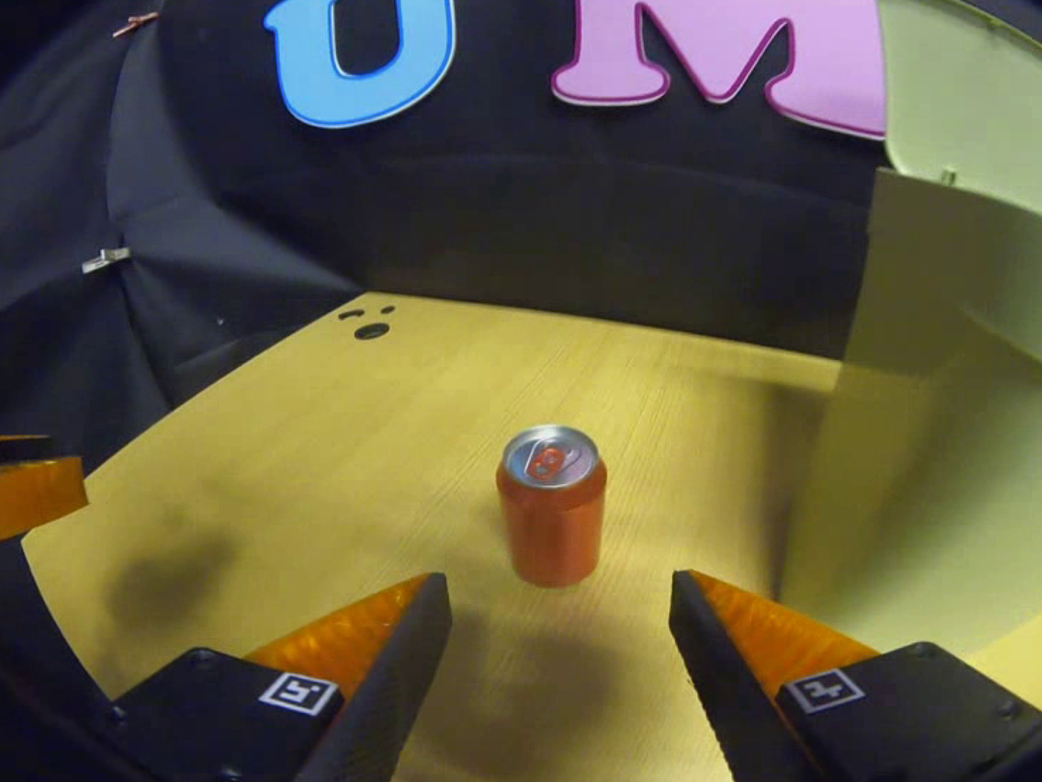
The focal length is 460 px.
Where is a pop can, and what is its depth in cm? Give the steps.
Position in the image: (551, 506)
Endpoints: (503, 506), (603, 506)
Span in pixels = 603 − 503 = 100 px
Actual span ≈ 5.4 cm
Distance from the camera = focal length × actual span ÷ span in pixels = 460 × 5.4 ÷ 100 = 24.8 cm
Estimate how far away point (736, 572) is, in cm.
28.5
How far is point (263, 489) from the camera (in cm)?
35.2
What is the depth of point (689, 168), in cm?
38.8
